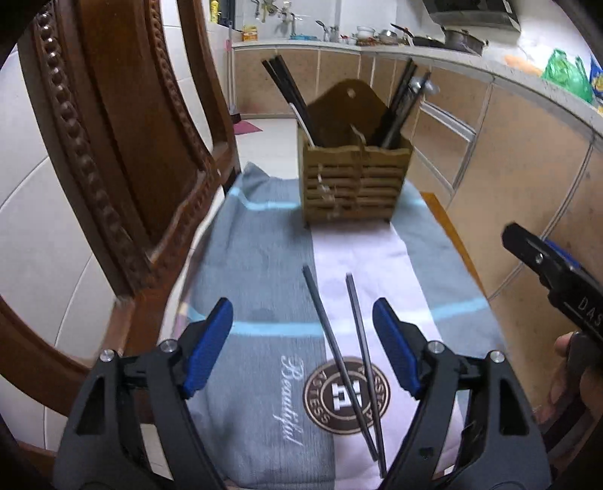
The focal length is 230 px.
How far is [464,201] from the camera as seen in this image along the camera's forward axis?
687 mm

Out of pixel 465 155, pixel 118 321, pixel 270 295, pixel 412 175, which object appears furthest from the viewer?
pixel 412 175

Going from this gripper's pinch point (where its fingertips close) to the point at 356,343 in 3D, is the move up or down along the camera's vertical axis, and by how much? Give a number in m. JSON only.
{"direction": "down", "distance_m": 0.072}

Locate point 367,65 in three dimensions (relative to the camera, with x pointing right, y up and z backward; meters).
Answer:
(0.529, 1.444, -1.465)

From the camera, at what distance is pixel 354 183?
291 mm

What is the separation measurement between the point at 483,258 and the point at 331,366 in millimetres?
689

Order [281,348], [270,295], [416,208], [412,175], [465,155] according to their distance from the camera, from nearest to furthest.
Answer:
[281,348] → [270,295] → [416,208] → [465,155] → [412,175]

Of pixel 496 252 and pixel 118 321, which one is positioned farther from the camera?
pixel 496 252

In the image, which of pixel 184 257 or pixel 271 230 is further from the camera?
pixel 271 230

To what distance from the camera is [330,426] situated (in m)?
0.16

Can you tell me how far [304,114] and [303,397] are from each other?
317mm

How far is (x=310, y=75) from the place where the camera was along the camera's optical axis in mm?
1725

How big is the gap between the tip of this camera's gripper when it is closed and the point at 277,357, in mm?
116

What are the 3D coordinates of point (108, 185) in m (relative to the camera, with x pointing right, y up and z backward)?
(-0.135, 0.037, -0.115)

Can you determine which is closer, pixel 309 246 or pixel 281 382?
pixel 281 382

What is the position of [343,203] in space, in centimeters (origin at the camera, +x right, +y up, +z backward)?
(5.5, 5.0, -31.5)

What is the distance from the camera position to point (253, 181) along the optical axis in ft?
1.30

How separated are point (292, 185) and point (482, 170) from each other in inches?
25.35

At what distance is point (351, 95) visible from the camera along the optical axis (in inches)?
10.17

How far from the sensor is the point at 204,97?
0.27m

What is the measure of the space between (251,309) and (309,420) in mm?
135

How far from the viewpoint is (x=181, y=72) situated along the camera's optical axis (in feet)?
2.60

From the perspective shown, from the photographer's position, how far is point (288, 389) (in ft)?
0.60

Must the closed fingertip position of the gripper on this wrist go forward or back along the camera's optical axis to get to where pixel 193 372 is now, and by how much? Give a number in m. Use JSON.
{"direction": "back", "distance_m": 0.068}

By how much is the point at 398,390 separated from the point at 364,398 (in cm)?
3.5

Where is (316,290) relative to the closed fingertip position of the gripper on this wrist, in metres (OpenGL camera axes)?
(0.015, -0.025, -0.136)

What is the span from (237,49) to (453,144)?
1.94 meters
